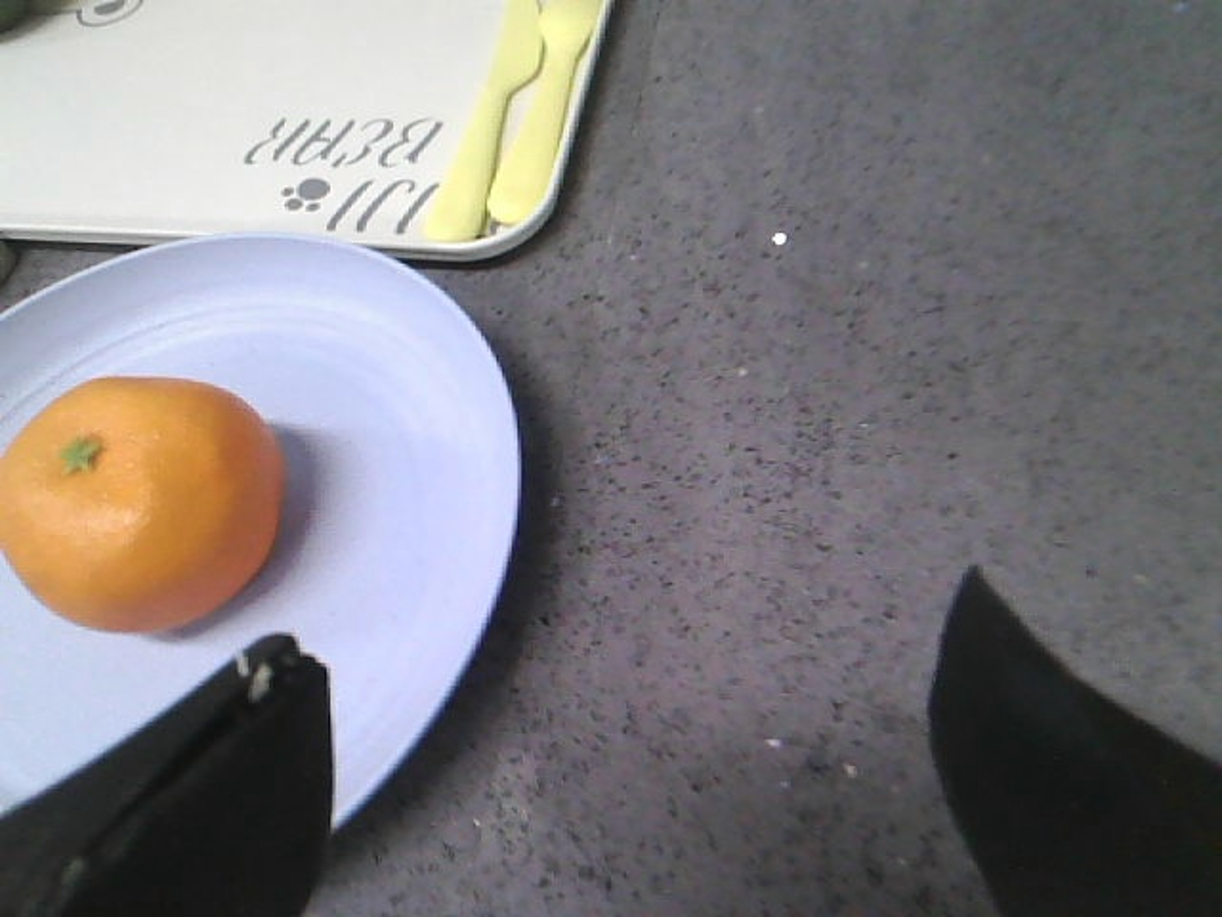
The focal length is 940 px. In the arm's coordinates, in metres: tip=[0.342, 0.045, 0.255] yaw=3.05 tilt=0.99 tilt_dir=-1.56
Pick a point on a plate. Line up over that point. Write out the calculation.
Plate: at (379, 390)
Going straight down, the gripper lands at: (717, 900)
Error right in the picture ≈ -0.101 m
Error up in the picture ≈ 0.156 m
Picture right, in the arm's axes = (cos(yaw), sin(yaw)) = (cos(3.05), sin(3.05)) = (-0.996, 0.091)
Picture up, in the arm's axes = (-sin(yaw), cos(yaw)) = (-0.091, -0.996)
Move = error right × picture right + error up × picture up = -0.101 × (-0.996, 0.091) + 0.156 × (-0.091, -0.996) = (0.086, -0.165) m
New position = tip + move = (0.342, 0.045) + (0.086, -0.165) = (0.428, -0.120) m
Distance to move = √(0.086² + (-0.165)²) = 0.186 m
Lined up already (within 0.02 m)? 0.186 ≥ 0.02, so no
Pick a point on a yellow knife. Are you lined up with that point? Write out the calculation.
Yellow knife: at (455, 218)
Going straight down, the gripper lands at: (717, 900)
Error right in the picture ≈ -0.080 m
Error up in the picture ≈ 0.233 m
Picture right, in the arm's axes = (cos(yaw), sin(yaw)) = (cos(3.05), sin(3.05)) = (-0.996, 0.091)
Picture up, in the arm's axes = (-sin(yaw), cos(yaw)) = (-0.091, -0.996)
Move = error right × picture right + error up × picture up = -0.080 × (-0.996, 0.091) + 0.233 × (-0.091, -0.996) = (0.058, -0.239) m
New position = tip + move = (0.342, 0.045) + (0.058, -0.239) = (0.400, -0.194) m
Distance to move = √(0.058² + (-0.239)²) = 0.246 m
Lined up (within 0.02 m)? 0.246 ≥ 0.02, so no
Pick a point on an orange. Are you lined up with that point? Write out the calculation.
Orange: at (142, 486)
Going straight down, the gripper lands at: (717, 900)
Error right in the picture ≈ -0.136 m
Error up in the picture ≈ 0.091 m
Picture right, in the arm's axes = (cos(yaw), sin(yaw)) = (cos(3.05), sin(3.05)) = (-0.996, 0.091)
Picture up, in the arm's axes = (-sin(yaw), cos(yaw)) = (-0.091, -0.996)
Move = error right × picture right + error up × picture up = -0.136 × (-0.996, 0.091) + 0.091 × (-0.091, -0.996) = (0.127, -0.103) m
New position = tip + move = (0.342, 0.045) + (0.127, -0.103) = (0.469, -0.058) m
Distance to move = √(0.127² + (-0.103)²) = 0.164 m
Lined up (within 0.02 m)? 0.164 ≥ 0.02, so no
